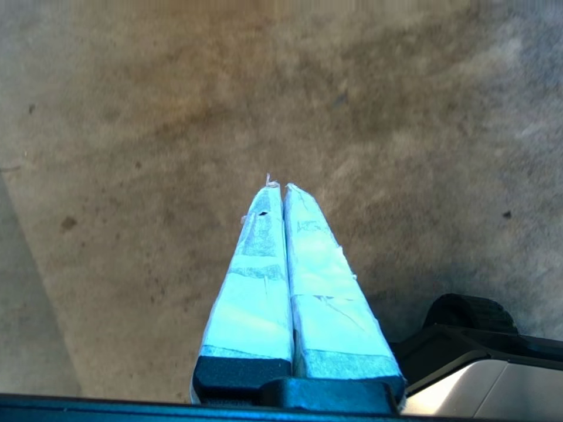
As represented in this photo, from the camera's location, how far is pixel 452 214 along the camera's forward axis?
1.993ft

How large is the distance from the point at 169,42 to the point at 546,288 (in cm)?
69.0

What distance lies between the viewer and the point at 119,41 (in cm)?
52.5

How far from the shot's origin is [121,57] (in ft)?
1.732

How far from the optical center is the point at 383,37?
567 mm

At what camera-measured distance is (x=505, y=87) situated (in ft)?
1.952

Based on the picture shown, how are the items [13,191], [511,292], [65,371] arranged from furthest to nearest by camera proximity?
[511,292] > [65,371] > [13,191]

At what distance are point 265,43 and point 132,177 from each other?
10.83 inches

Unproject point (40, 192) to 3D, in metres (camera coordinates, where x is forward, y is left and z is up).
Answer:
(0.535, 0.361, 0.028)

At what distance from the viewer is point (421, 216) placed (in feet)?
1.976

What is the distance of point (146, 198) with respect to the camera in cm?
55.2

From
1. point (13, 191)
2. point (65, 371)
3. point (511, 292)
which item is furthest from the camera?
point (511, 292)

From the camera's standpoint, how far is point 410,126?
586mm

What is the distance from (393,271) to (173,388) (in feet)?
1.294

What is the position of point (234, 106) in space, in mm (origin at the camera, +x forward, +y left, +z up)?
(553, 70, 153)

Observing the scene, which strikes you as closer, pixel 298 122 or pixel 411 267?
pixel 298 122

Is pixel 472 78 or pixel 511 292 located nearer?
pixel 472 78

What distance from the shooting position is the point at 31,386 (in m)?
0.563

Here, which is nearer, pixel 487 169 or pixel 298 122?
pixel 298 122

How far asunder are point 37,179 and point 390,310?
57.6cm

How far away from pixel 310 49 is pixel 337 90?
7.0 centimetres

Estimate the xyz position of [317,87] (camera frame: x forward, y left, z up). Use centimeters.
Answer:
(56.4, -5.1, 18.0)

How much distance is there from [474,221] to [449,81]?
214 mm
